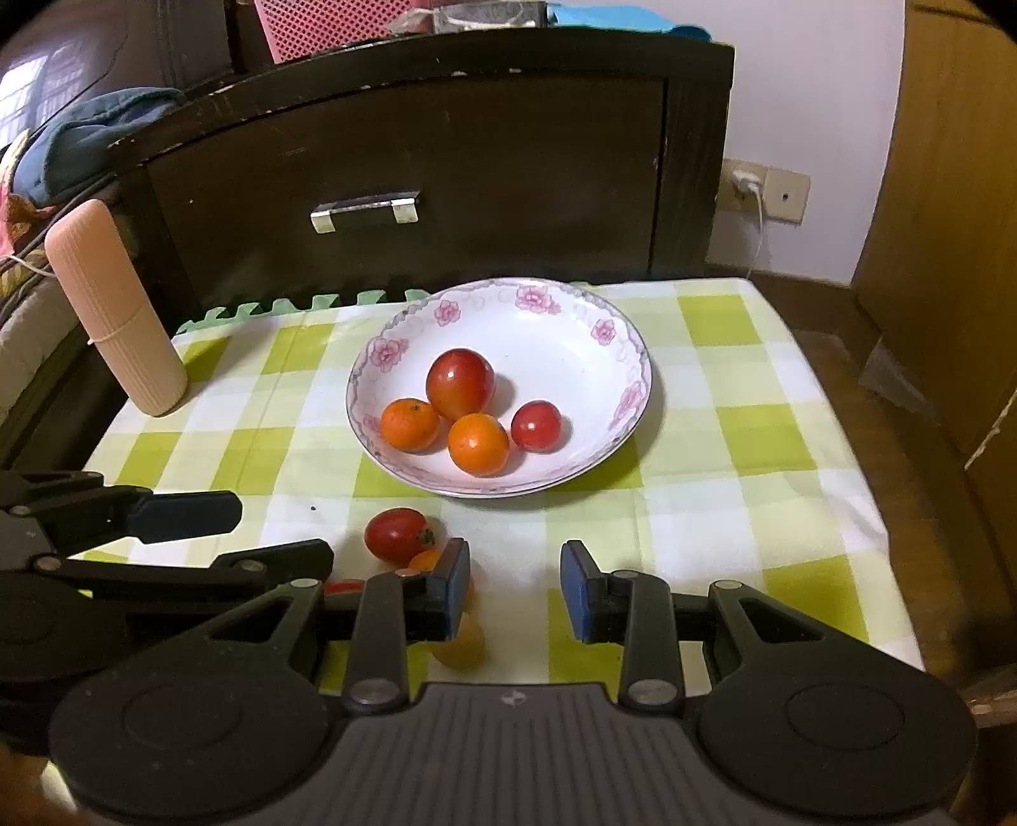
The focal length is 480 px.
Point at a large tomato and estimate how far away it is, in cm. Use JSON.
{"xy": [461, 377], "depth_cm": 26.4}
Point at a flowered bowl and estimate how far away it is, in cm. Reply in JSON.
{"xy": [556, 342], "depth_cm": 32.3}
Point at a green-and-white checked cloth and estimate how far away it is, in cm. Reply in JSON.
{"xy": [736, 477], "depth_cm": 25.3}
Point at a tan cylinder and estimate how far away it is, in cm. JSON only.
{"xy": [157, 377], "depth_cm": 30.2}
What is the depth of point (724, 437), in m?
0.272
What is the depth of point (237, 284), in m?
0.399
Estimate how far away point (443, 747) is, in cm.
4.6
